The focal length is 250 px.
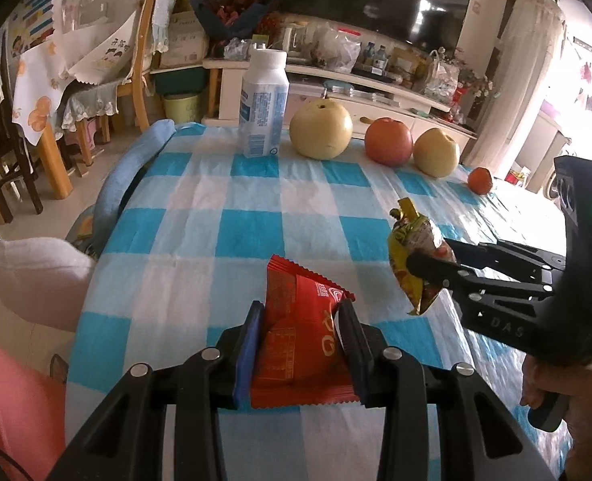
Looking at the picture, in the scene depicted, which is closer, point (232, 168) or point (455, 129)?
point (232, 168)

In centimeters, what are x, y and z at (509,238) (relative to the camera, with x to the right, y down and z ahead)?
(34.0, -0.6, 28.4)

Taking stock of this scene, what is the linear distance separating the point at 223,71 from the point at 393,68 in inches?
39.91

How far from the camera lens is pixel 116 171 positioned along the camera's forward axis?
0.719ft

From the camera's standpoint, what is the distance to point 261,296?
0.552 feet

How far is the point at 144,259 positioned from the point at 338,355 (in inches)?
6.39

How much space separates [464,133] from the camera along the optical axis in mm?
1320

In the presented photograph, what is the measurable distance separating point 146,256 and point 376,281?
188 mm

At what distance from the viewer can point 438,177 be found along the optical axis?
1.159ft

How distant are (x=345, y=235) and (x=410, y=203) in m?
0.067

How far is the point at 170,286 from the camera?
16.0cm

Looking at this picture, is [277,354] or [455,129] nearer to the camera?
[277,354]

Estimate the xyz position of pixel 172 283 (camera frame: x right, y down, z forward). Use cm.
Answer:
(-9.1, 3.1, 16.2)

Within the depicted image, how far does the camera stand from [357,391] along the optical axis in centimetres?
7.2

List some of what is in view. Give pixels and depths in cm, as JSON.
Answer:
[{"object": "blue-and-white checked plastic cloth", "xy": [245, 227], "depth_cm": 21.0}, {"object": "red foil snack wrapper", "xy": [301, 336], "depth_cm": 9.7}, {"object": "smaller yellow pear", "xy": [436, 151], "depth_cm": 31.8}, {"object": "large yellow pear", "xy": [321, 130], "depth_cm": 27.6}, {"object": "red apple", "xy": [388, 141], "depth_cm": 31.0}, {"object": "small orange", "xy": [480, 180], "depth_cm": 34.0}]

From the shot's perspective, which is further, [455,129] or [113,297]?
[455,129]

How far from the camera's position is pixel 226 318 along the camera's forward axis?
0.153 m

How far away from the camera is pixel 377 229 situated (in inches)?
9.33
